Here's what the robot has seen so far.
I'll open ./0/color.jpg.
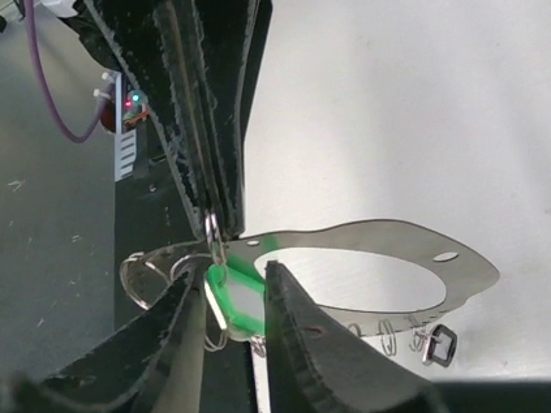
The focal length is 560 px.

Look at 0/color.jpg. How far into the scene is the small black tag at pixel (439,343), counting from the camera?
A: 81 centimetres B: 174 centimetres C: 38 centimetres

C

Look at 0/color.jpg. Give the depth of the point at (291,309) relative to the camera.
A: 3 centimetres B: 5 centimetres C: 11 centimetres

C

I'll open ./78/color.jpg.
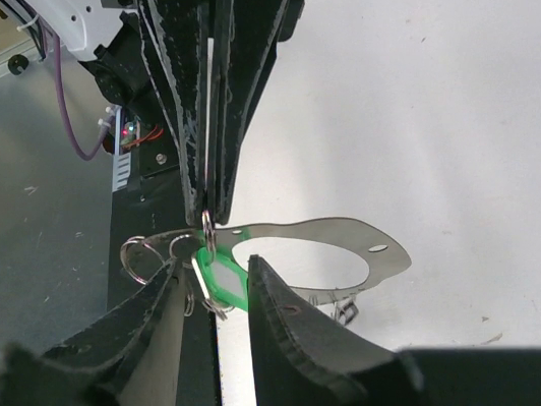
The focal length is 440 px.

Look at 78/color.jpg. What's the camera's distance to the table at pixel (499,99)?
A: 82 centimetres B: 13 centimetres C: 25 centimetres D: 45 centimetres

D

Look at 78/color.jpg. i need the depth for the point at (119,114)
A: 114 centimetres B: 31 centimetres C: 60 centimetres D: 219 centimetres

C

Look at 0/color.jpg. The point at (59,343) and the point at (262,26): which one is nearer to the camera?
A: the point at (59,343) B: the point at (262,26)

B

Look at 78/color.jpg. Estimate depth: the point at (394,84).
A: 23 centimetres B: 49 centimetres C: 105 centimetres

B

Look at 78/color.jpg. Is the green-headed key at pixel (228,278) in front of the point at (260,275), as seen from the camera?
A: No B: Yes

A

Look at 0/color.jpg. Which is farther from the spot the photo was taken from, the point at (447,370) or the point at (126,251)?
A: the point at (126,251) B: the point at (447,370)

A

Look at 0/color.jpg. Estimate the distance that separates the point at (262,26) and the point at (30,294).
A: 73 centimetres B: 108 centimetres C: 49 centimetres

C

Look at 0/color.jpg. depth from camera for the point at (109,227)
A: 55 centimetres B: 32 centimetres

A

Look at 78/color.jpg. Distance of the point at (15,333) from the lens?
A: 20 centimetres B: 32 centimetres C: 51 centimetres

C

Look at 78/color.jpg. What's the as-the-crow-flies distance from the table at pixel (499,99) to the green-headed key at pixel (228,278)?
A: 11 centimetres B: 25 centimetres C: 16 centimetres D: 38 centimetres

D

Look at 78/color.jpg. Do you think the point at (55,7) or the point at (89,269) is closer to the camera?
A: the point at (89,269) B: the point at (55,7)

B

